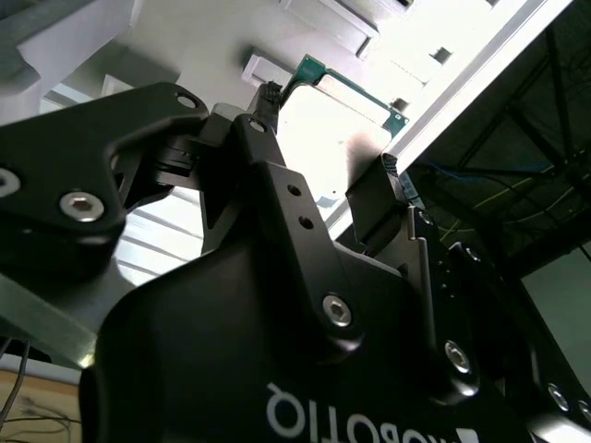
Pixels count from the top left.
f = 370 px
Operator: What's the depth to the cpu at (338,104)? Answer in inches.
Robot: 6 inches
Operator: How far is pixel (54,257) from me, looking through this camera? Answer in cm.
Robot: 6 centimeters
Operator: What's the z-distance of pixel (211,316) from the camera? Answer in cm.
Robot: 7 centimeters
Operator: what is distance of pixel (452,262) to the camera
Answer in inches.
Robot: 4 inches
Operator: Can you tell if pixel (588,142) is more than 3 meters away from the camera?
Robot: No
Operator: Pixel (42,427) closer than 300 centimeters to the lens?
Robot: Yes
